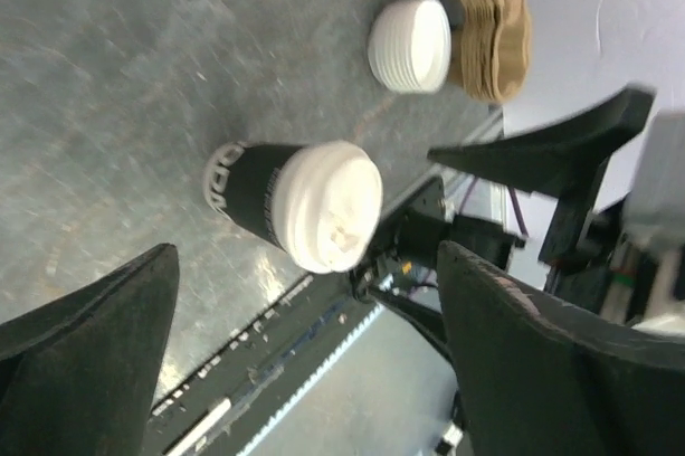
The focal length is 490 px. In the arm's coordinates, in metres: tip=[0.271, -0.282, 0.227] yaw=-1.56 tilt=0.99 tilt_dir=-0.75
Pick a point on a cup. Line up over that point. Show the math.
Cup: at (298, 192)
Going straight down, the gripper lands at: (53, 165)
Gap right in the image ≈ 0.102 m
Gap up in the image ≈ -0.017 m
Image right, in the arm's axes = (cos(yaw), sin(yaw)) = (cos(-1.56), sin(-1.56)) = (0.011, -1.000)
Image up, in the arm's axes = (-sin(yaw), cos(yaw)) = (1.000, 0.011)
Move = gap right · image right + gap up · image up = 0.102 · (0.011, -1.000) + (-0.017) · (1.000, 0.011) = (-0.016, -0.102) m
Goal = tip + move = (0.271, -0.282) + (-0.016, -0.102) = (0.255, -0.384) m
Length of the move = √((-0.016)² + (-0.102)²) = 0.103 m
Lined up before moving (within 0.02 m)? 0.103 ≥ 0.02, so no
